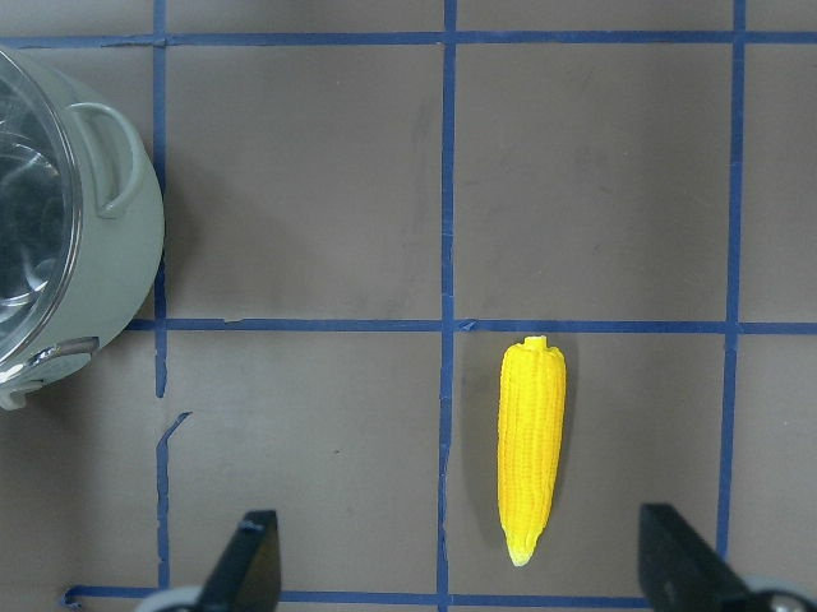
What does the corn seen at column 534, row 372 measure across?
4.7 centimeters
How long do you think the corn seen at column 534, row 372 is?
18.7 centimeters
